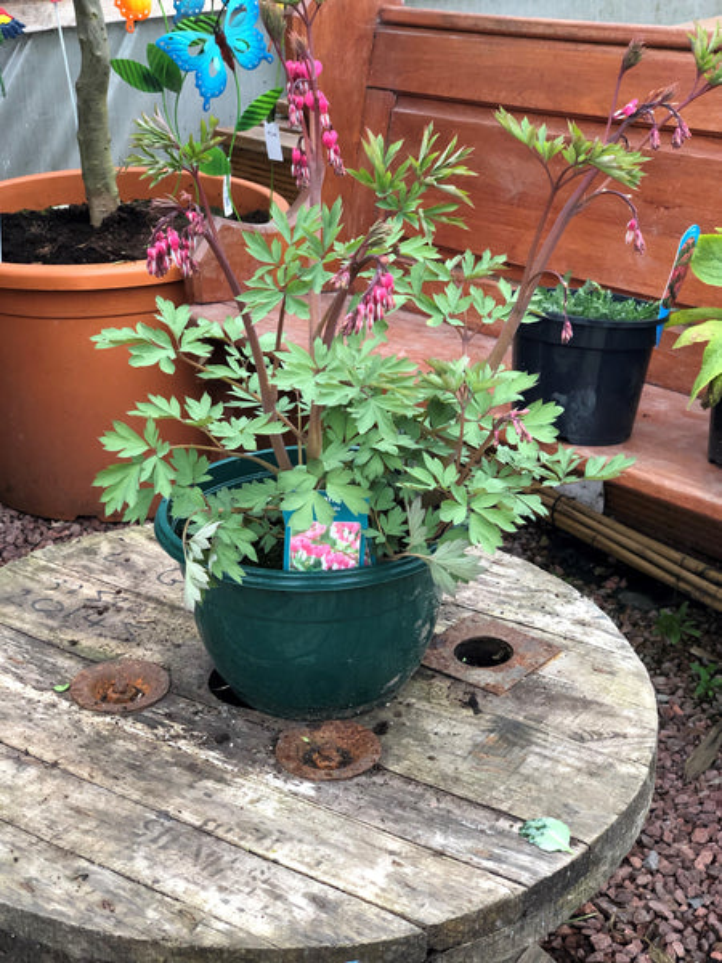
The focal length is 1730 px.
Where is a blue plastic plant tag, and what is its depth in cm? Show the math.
Position in the image: (677, 273)
Endpoints: (657, 342), (695, 225)
Apparent size = √((695 - 657)² + (342 - 225)²) = 123 px
Actual size ≈ 16.2 cm
Depth = focal length · actual size / apparent size = 1730 · 16.2 / 123 = 227.9 cm
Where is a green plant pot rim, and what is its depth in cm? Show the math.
Position in the image: (279, 576)
Endpoints: (161, 503), (408, 576)
Apparent size = √((408 - 161)² + (576 - 503)²) = 258 px
Actual size ≈ 24.6 cm
Depth = focal length · actual size / apparent size = 1730 · 24.6 / 258 = 165.0 cm
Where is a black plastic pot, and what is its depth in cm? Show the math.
Position in the image: (588, 373)
Endpoints: (522, 325), (636, 411)
Apparent size = √((636 - 522)² + (411 - 325)²) = 143 px
Actual size ≈ 19.9 cm
Depth = focal length · actual size / apparent size = 1730 · 19.9 / 143 = 240.7 cm
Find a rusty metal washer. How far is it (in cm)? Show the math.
Position in the image: (328, 750)
Endpoints: (276, 751), (381, 748)
Apparent size = √((381 - 276)² + (751 - 748)²) = 105 px
Actual size ≈ 10.3 cm
Depth = focal length · actual size / apparent size = 1730 · 10.3 / 105 = 169.7 cm
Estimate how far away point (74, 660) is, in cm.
187.5
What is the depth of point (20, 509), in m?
3.176
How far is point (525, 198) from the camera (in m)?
2.890
